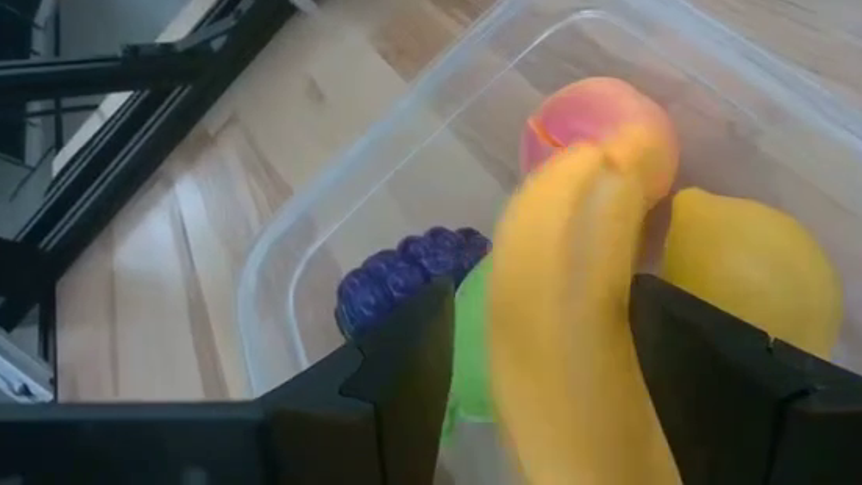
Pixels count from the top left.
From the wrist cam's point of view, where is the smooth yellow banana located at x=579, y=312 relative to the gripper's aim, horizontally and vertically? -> Right 0.8 cm and down 0.4 cm
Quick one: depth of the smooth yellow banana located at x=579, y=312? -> 10.9 cm
